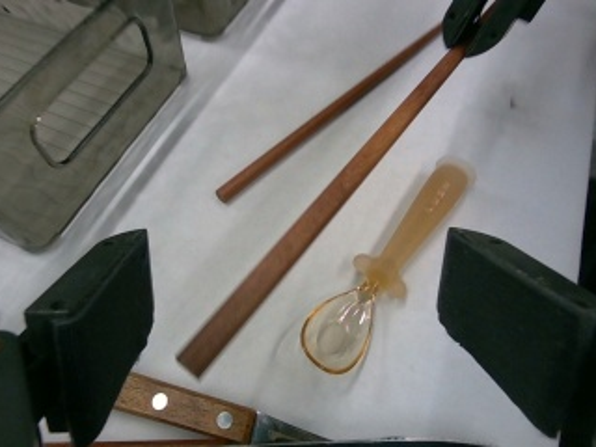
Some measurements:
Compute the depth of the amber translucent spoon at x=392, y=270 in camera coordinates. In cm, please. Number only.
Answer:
18.9
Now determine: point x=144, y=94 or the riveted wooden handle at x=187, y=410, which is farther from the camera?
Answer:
point x=144, y=94
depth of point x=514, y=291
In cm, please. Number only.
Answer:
7.9
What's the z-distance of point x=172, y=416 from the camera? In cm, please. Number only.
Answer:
15.1
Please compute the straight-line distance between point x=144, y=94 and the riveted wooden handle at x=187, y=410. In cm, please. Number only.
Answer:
16.7
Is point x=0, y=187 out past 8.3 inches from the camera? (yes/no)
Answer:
no
